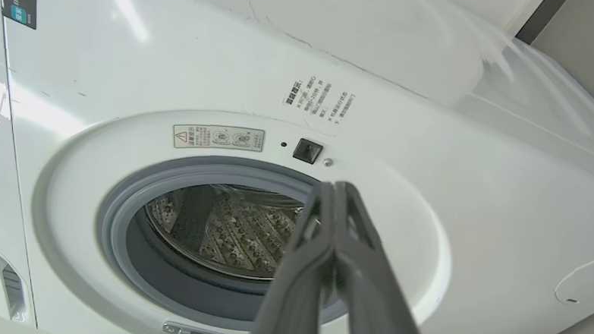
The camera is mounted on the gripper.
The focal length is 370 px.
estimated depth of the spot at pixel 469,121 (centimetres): 30
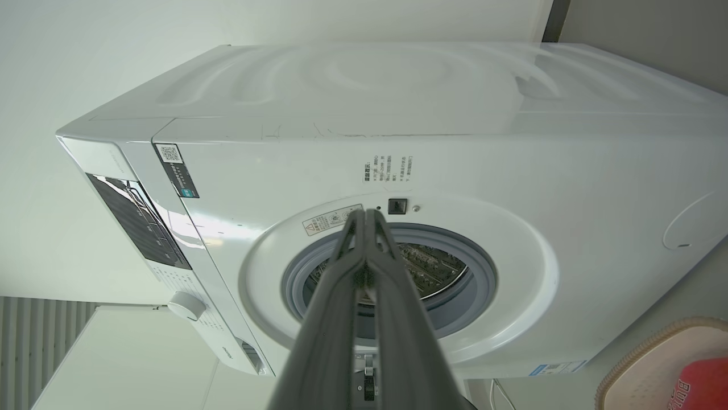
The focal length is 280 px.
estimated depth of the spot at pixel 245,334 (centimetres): 52
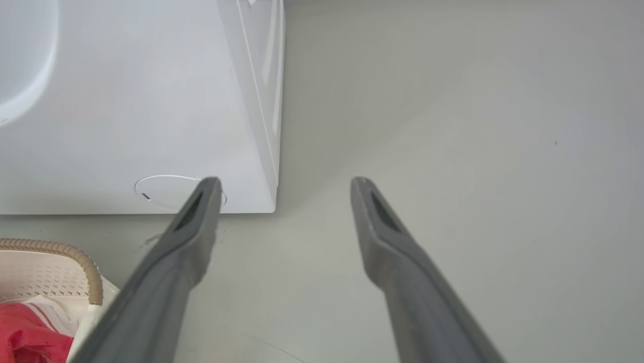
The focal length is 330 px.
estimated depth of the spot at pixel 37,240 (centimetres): 30
